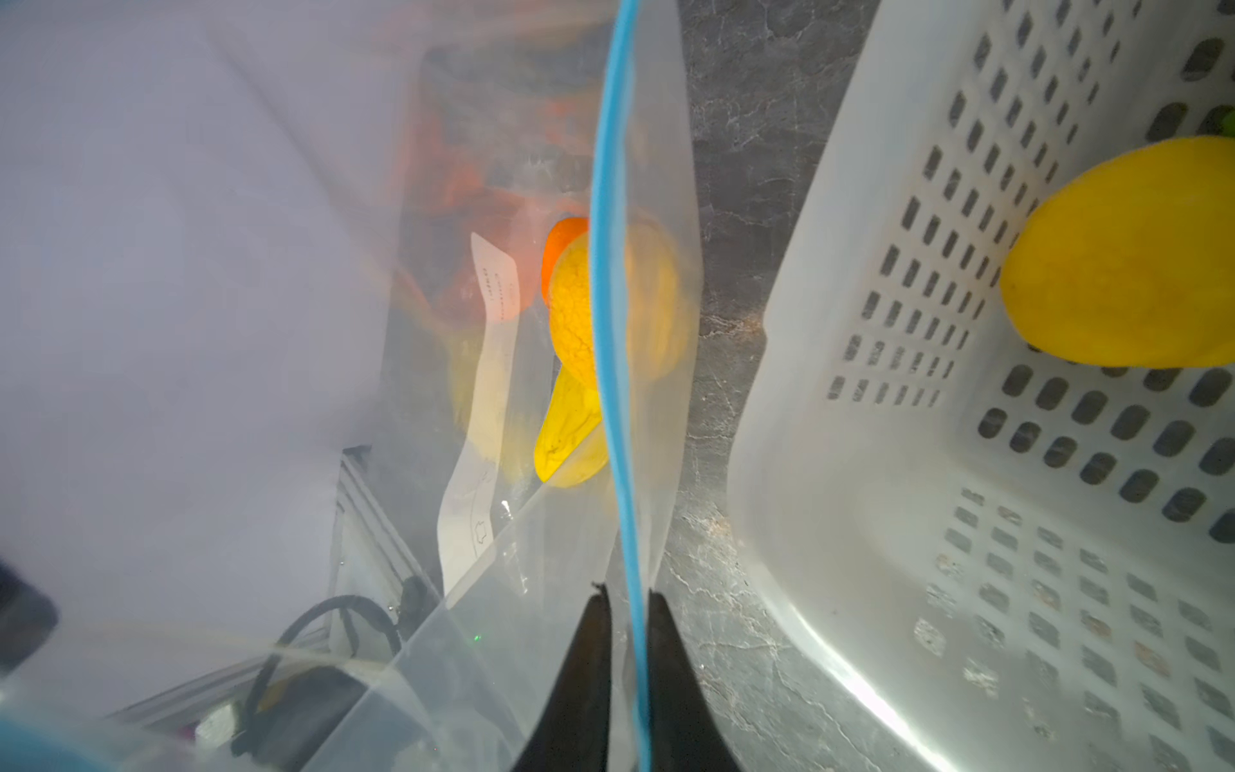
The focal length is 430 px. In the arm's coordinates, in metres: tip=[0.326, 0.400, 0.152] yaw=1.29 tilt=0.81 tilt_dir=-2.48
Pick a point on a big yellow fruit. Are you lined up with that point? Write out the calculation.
Big yellow fruit: pixel (1129, 261)
Spot straight below the gripper: (815, 482)
Offset right in the picture ≈ 0.086 m
Offset up in the picture ≈ 0.074 m
Picture right, in the arm's axes = (cos(yaw), sin(yaw)) = (cos(1.29), sin(1.29)) = (0.277, 0.961)
Picture up, in the arm's axes = (-sin(yaw), cos(yaw)) = (-0.961, 0.277)
Move = offset right × picture right + offset up × picture up = 0.086 × (0.277, 0.961) + 0.074 × (-0.961, 0.277) = (-0.047, 0.103) m
Goal = tip + move = (0.326, 0.400) + (-0.047, 0.103) = (0.279, 0.503) m
Distance to move = √((-0.047)² + 0.103²) = 0.113 m
Lined up (within 0.02 m)? 0.113 ≥ 0.02, so no
